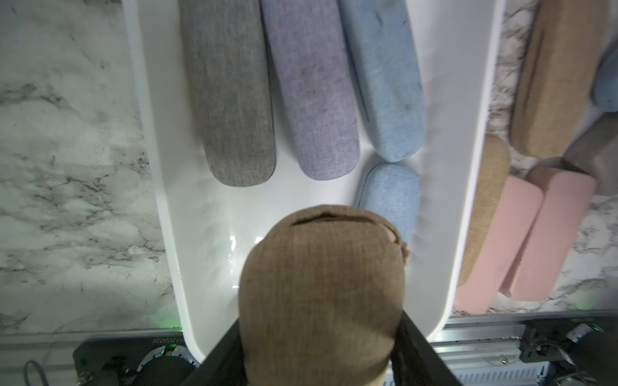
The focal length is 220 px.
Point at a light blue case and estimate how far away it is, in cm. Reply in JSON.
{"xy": [376, 24], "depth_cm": 17.0}
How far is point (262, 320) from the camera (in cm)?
6.5
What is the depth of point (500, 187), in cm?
21.4
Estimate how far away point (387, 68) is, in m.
0.180
